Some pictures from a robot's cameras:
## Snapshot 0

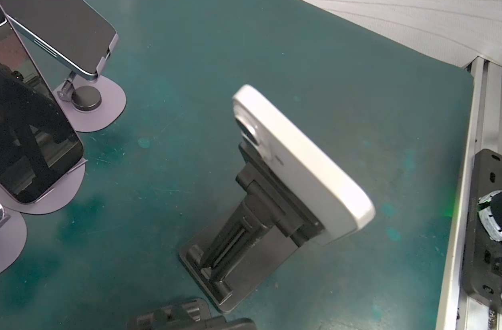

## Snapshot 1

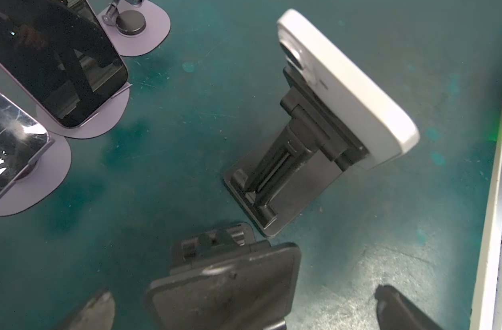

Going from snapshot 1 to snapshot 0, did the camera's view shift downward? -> no
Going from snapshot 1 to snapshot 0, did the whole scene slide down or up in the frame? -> down
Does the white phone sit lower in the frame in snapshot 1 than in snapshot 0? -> no
